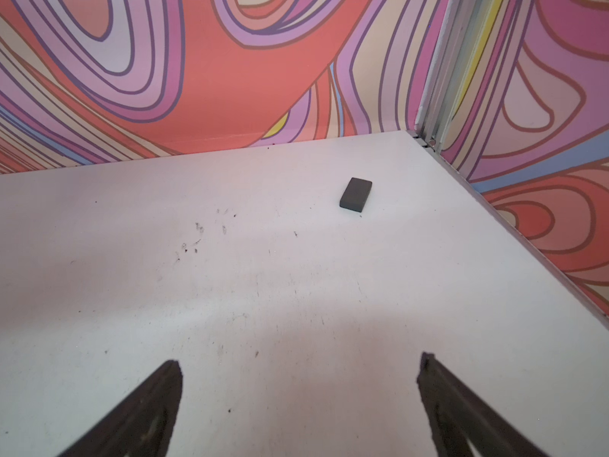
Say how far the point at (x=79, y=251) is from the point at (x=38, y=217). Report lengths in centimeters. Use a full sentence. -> The actual distance between the point at (x=79, y=251) and the point at (x=38, y=217) is close to 9.4cm.
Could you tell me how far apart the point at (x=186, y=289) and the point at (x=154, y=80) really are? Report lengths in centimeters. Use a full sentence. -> A straight line from the point at (x=186, y=289) to the point at (x=154, y=80) would be 28.9cm long.
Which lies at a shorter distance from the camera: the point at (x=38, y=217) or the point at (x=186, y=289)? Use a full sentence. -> Checking the point at (x=38, y=217) against the point at (x=186, y=289), the one with less depth is the point at (x=186, y=289).
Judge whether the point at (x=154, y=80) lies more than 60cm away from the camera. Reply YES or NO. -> NO
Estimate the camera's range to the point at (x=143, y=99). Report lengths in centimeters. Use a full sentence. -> The camera depth at the point at (x=143, y=99) is 35.2cm.
